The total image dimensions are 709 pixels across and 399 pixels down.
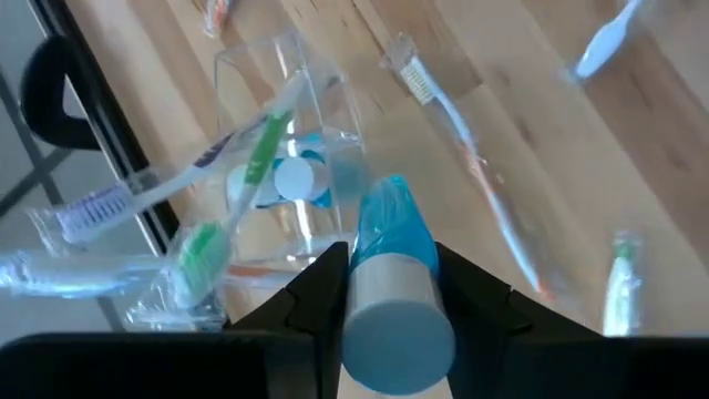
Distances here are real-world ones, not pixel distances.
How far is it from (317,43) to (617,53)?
20.0 cm

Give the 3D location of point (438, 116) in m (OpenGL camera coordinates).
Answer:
(0.056, 0.060, -0.249)

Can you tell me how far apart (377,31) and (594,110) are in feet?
0.504

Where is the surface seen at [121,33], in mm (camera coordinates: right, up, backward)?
(-222, 159, -334)

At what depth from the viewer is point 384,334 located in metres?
0.070

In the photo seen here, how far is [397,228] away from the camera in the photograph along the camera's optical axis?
0.311 ft

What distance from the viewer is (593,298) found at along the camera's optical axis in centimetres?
22.7

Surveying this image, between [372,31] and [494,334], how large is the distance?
247mm

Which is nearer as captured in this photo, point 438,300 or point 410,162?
point 438,300

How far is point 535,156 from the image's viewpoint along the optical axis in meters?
0.232

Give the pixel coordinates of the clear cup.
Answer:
[290, 166]

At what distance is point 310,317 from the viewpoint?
0.063 meters

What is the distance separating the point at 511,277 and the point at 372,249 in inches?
7.36

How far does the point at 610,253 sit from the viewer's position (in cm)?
22.2

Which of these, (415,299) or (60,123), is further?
(60,123)

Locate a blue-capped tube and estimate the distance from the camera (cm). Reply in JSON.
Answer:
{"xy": [390, 290], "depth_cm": 7.1}

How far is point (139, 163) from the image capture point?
0.331 m

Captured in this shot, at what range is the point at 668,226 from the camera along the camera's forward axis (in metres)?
0.212

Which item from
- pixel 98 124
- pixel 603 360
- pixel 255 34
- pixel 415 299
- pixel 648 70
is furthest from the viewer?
pixel 98 124
